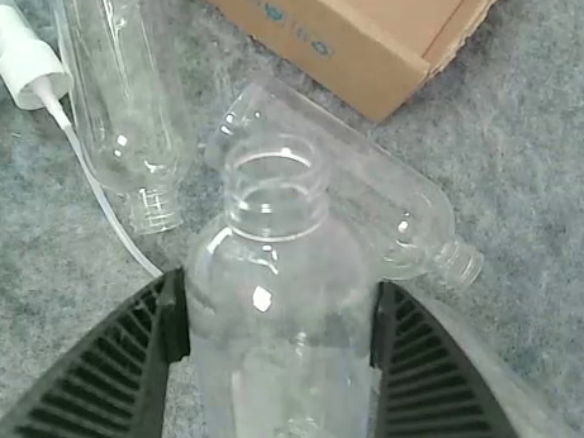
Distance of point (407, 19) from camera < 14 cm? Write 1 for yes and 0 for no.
0

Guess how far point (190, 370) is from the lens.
about 21.9 cm

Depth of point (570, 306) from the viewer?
about 25.2 cm

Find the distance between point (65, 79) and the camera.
about 21.9 cm

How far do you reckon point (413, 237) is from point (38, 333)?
about 15.4 cm

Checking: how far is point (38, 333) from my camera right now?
about 21.1 cm

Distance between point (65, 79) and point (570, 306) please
about 23.0 cm

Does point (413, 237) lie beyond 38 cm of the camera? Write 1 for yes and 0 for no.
0

